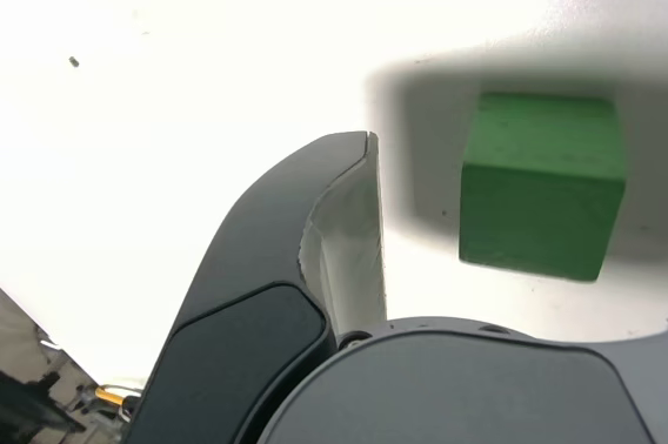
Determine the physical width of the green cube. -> The span of the green cube from edge to edge is 3.9cm.
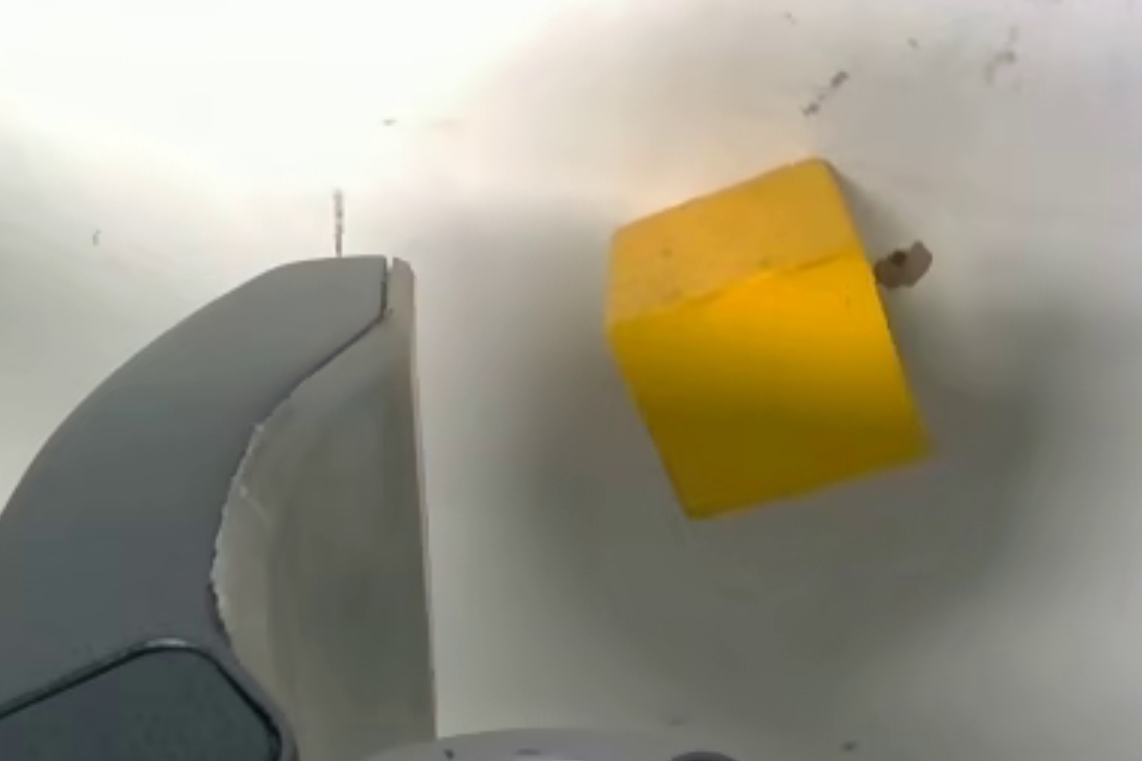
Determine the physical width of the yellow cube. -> The span of the yellow cube from edge to edge is 4.0cm.
